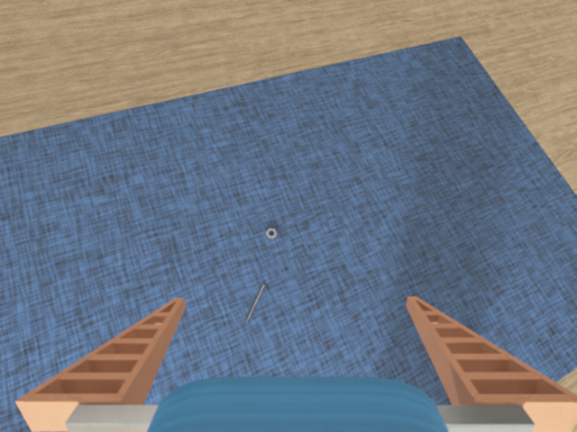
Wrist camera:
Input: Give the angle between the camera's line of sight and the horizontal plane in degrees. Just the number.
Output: 69
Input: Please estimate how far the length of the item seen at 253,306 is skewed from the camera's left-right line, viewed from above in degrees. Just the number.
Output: 66
